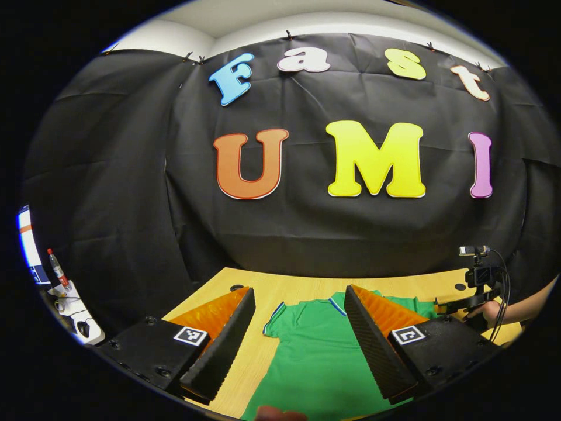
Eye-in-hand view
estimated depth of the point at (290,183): 44 cm
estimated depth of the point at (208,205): 52 cm
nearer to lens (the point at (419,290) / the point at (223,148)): the point at (419,290)
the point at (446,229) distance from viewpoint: 35 cm
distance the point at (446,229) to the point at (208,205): 67 cm
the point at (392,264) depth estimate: 41 cm
